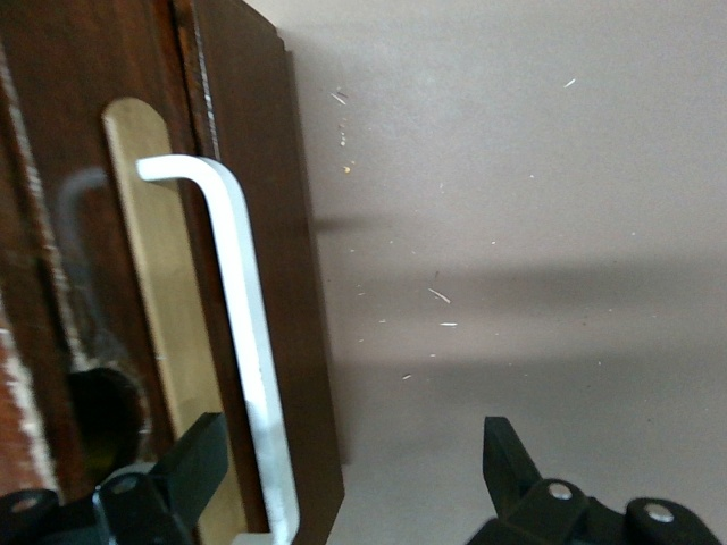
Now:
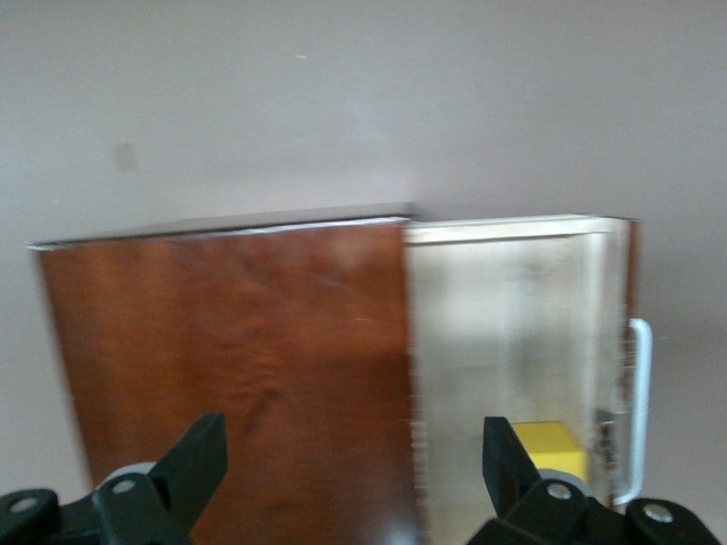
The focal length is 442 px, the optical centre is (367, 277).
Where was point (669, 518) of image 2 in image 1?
on the gripper
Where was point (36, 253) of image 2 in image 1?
out of view
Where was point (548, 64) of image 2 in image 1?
out of view
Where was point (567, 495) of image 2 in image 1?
on the gripper
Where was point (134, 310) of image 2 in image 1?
out of view
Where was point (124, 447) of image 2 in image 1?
out of view
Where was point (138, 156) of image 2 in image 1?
out of view
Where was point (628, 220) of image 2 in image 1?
out of view
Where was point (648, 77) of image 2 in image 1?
out of view
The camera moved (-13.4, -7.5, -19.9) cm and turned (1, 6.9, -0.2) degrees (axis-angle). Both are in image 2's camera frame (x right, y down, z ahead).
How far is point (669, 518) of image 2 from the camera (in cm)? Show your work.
Match in image 1: it moves with the camera, so can't triangulate
Depth ~ 9.1 cm
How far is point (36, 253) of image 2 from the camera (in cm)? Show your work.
Match in image 1: out of view, so can't triangulate
Depth ~ 30.5 cm
